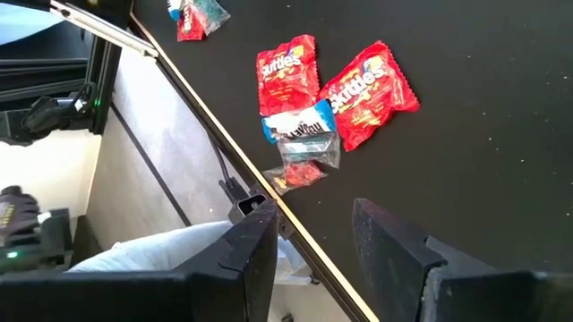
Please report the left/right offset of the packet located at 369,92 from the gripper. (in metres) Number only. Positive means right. 0.057
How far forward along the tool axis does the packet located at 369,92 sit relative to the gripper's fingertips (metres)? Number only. 0.166
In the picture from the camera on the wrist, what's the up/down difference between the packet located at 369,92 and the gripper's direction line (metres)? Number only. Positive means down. -0.023
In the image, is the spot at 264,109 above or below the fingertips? above
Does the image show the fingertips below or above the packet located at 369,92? below
